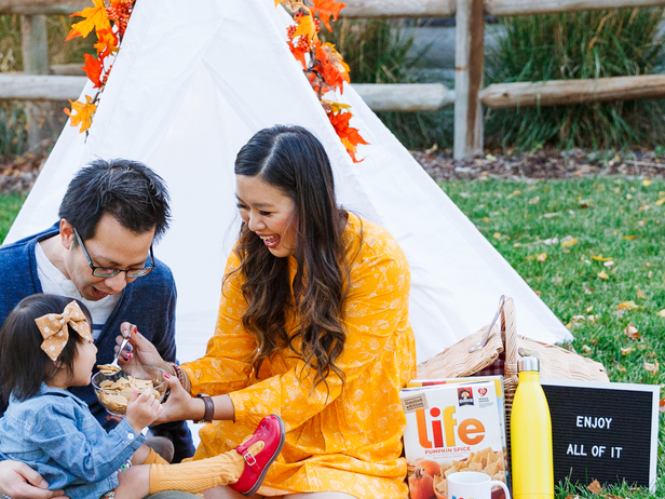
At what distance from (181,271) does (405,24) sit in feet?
18.3

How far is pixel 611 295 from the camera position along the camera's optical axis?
5.65m

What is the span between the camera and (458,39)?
850 cm

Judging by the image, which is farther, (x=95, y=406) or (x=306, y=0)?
(x=306, y=0)

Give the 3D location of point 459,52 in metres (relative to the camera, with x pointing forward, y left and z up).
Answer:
(8.59, -0.80, 1.27)

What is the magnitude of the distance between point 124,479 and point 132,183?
2.38 feet

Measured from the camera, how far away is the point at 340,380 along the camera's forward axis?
11.6ft

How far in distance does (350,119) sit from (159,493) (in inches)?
64.6

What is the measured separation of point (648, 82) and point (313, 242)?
5553 millimetres

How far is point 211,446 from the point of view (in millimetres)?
3639

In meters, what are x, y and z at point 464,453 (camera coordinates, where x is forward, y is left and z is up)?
(3.83, -0.37, -0.58)

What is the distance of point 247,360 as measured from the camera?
3.65 m

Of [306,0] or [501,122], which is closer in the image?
[306,0]

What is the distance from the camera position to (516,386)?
3.89 meters

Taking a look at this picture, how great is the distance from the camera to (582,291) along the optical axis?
5.73 meters

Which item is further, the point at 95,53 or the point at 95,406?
the point at 95,53

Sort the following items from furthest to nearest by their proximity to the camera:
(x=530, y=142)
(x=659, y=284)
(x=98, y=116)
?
(x=530, y=142) > (x=659, y=284) > (x=98, y=116)

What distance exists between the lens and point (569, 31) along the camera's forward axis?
8.88 metres

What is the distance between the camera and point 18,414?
305 cm

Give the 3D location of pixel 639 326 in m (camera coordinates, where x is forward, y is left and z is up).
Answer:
(5.18, -1.15, -0.29)

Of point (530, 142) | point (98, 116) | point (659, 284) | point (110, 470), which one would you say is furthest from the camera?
point (530, 142)

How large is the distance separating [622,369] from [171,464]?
2064 millimetres

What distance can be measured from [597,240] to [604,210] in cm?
63
